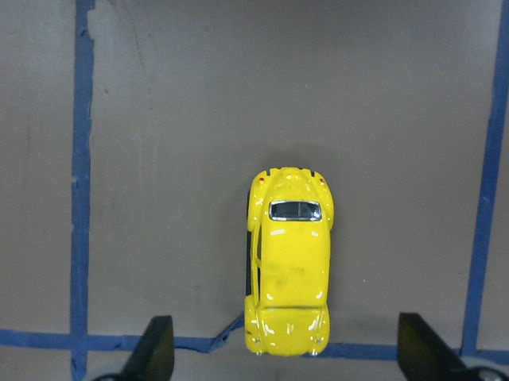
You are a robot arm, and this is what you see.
Query: Give the along-axis distance from the fingertip plane to the car near 290,205.
Result: About 3 cm
Query: For alignment with the car near 290,205, how should the TCP move across and up or down in its own frame?
Result: Right 1 cm, up 5 cm
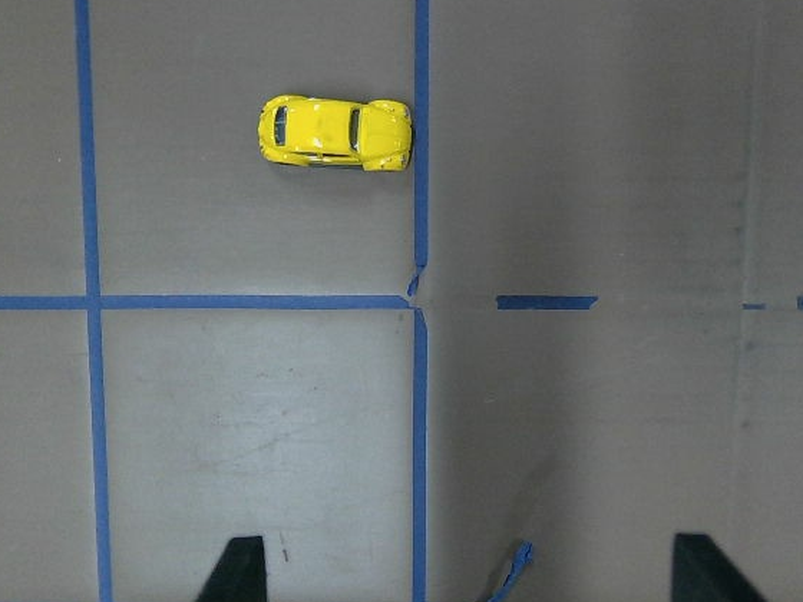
Query: Give the along-axis distance from the fingertip plane to the car near 304,131.
Result: About 30 cm
Query: For alignment with the car near 304,131, how should the TCP move across and up or down in its own frame?
Result: Left 9 cm, up 14 cm
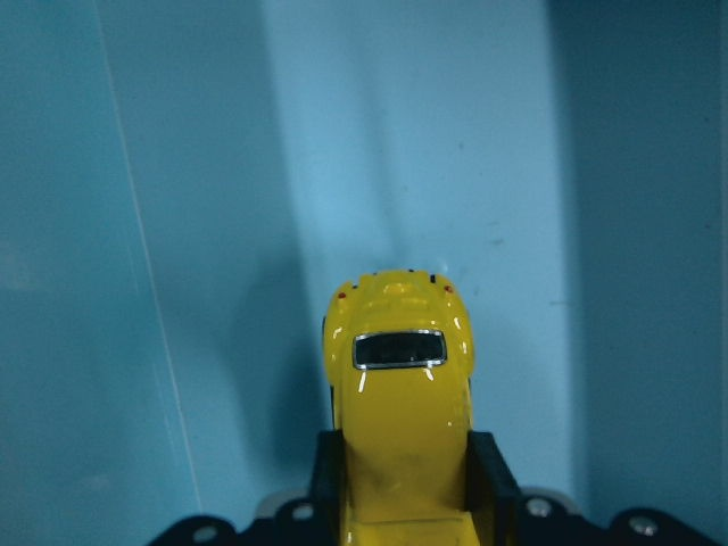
Query: For alignment with the car near 398,334, how should the TCP move across and up or down in its own frame?
Result: Left 0 cm, up 4 cm
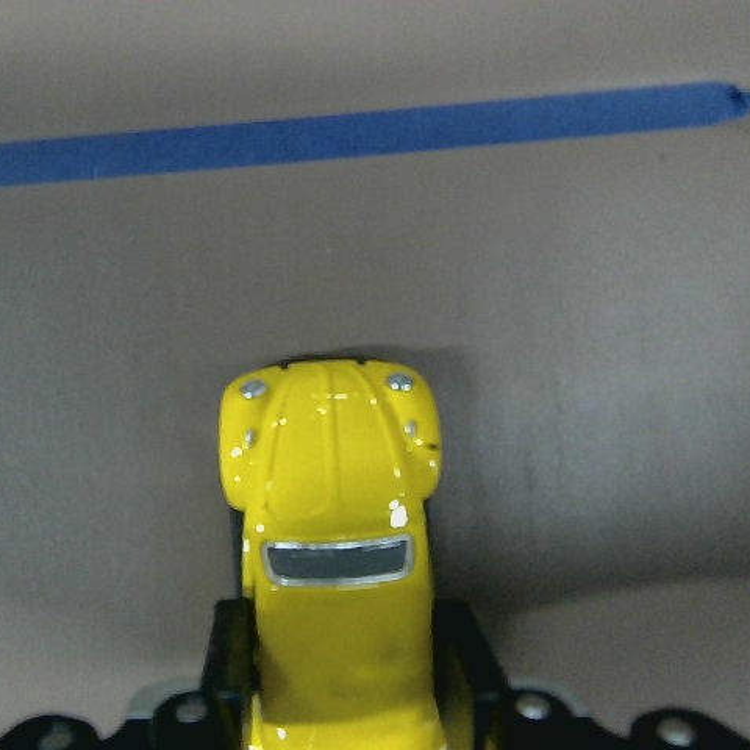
Query: For alignment with the car near 328,441, how should the TCP move across and up or down in its own frame?
Result: Left 1 cm, up 5 cm
